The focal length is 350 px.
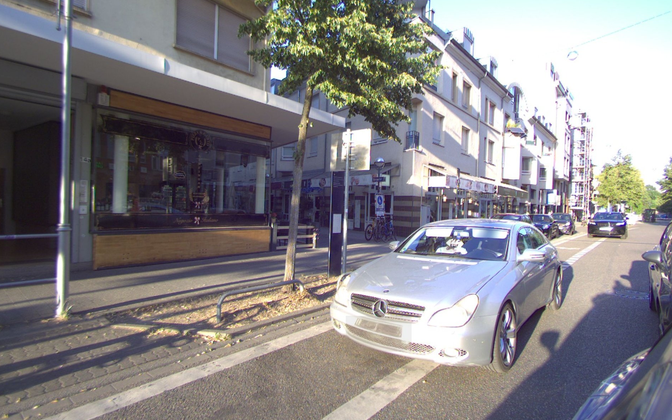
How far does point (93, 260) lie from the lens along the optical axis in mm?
7103

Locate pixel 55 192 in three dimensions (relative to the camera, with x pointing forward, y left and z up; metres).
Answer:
(8.72, 7.04, 0.43)

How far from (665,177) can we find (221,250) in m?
78.4

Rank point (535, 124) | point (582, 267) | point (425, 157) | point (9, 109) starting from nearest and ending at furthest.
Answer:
point (9, 109), point (582, 267), point (425, 157), point (535, 124)

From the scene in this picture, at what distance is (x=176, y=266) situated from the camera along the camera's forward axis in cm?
771

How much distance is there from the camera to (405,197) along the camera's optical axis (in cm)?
1780

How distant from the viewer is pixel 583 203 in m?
66.1

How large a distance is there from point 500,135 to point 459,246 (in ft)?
82.8

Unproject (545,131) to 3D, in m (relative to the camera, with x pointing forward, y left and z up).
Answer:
(39.80, -23.38, 8.46)

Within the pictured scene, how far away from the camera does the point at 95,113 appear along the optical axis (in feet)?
23.0

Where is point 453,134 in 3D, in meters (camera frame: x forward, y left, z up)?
(20.69, -6.86, 4.22)

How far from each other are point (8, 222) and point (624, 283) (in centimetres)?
1583

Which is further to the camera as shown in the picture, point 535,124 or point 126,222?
point 535,124

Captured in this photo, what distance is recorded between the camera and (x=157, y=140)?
850 centimetres

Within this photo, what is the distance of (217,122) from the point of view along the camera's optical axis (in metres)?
9.13

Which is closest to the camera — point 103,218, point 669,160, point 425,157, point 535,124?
point 103,218

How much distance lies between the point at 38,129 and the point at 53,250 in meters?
3.24

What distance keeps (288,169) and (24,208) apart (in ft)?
61.7

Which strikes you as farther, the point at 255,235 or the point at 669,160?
the point at 669,160

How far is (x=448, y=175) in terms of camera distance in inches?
677

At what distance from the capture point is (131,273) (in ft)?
22.6

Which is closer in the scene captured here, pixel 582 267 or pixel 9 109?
pixel 9 109

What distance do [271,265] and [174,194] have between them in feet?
35.5
